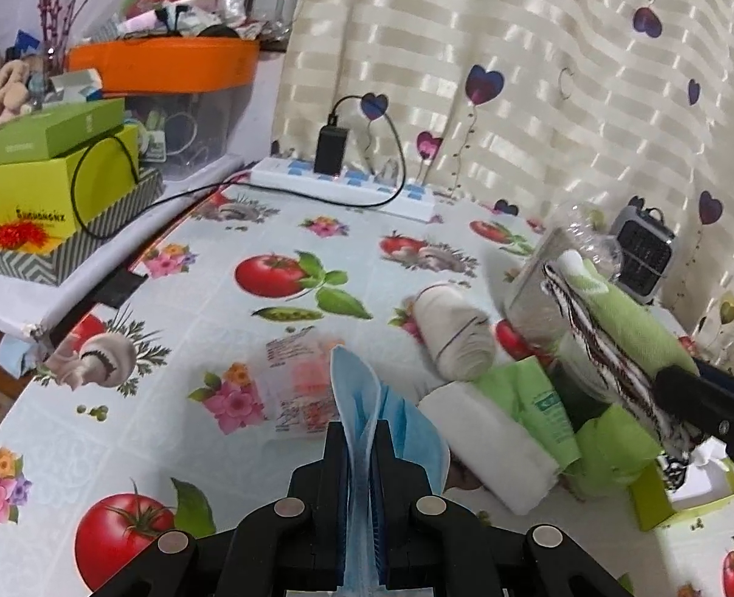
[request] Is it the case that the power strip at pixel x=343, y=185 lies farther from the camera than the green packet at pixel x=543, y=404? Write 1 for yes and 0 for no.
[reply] 1
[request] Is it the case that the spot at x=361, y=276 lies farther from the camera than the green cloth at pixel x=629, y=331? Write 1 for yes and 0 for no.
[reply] 1
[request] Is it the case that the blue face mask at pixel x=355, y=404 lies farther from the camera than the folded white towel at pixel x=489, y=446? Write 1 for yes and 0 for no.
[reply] 0
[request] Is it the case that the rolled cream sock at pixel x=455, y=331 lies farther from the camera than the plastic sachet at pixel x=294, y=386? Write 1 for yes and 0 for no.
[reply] 1
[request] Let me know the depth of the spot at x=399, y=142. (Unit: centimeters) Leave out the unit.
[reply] 58.3
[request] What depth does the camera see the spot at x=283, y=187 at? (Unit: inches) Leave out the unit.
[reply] 19.3
